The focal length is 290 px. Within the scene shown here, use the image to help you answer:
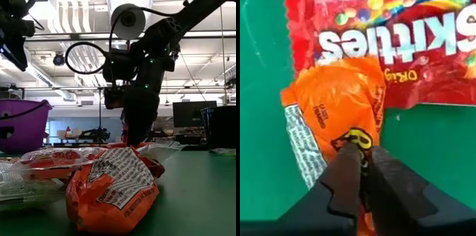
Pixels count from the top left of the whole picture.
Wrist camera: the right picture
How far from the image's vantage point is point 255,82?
120 millimetres

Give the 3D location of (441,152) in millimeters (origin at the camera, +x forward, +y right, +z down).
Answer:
(116, 32, 13)

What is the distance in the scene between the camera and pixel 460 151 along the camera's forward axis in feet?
0.378

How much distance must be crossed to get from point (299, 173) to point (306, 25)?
0.195ft

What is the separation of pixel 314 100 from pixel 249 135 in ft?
0.126

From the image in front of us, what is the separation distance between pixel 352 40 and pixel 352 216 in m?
0.065

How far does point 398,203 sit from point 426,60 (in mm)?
55

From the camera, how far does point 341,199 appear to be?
6.7 cm

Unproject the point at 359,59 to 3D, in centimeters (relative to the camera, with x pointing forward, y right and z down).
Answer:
(10.5, 0.0, -2.1)

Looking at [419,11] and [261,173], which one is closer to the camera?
[419,11]

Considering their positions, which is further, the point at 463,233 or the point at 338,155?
the point at 338,155

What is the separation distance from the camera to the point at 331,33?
10.6 centimetres

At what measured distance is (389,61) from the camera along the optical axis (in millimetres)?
104

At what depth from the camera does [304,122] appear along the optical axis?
0.107 metres

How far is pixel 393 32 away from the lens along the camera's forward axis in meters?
0.102

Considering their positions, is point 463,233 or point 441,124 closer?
point 463,233

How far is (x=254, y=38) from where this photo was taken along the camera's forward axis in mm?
118
